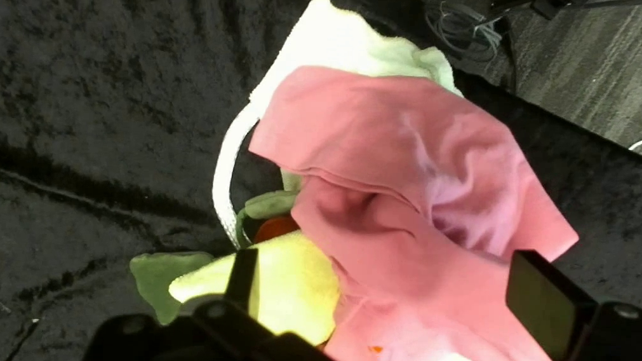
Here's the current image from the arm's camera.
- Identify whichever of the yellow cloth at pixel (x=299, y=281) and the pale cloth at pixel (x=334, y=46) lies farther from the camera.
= pale cloth
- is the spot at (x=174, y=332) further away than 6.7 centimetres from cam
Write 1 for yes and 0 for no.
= 1
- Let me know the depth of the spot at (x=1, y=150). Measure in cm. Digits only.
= 36.3
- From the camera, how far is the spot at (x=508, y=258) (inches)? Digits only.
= 11.2
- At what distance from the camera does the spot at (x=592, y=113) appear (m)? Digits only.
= 1.283
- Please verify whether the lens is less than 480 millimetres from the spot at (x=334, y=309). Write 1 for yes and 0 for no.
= 1
